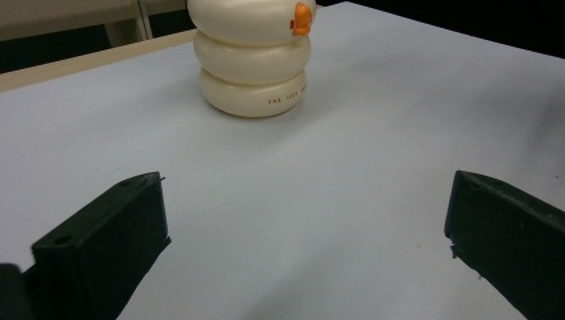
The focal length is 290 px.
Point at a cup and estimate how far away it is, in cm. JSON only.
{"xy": [252, 60], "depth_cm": 22.8}
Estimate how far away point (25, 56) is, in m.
1.591
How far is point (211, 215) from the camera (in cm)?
18.8
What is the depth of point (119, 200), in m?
0.066
